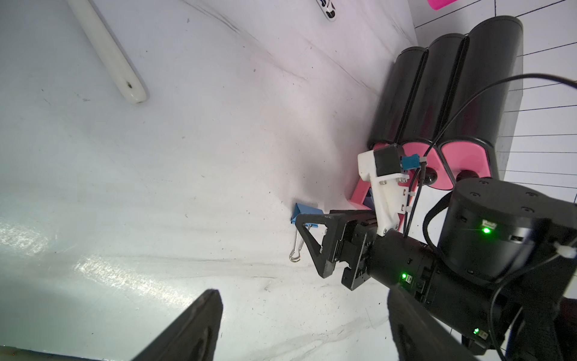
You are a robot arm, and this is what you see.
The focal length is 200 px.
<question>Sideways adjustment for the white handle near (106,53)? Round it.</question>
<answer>15 cm to the left</answer>
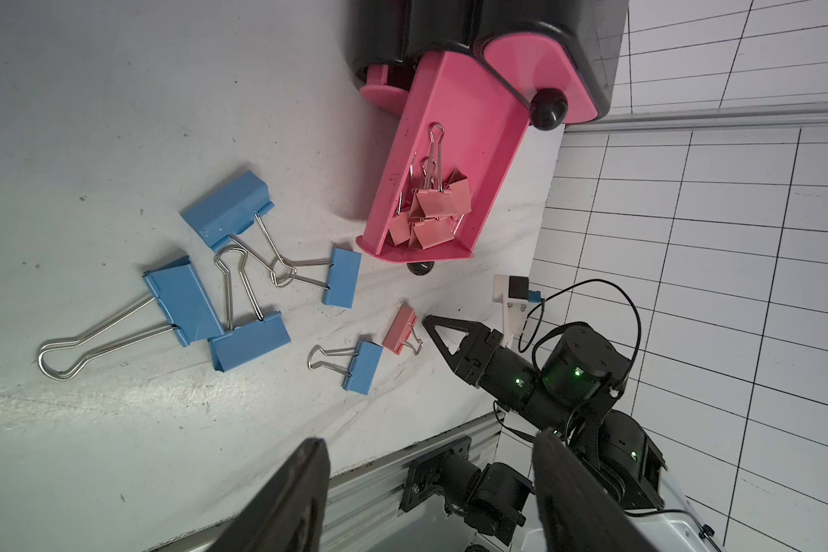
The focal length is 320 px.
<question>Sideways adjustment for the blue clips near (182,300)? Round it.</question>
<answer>15 cm to the left</answer>
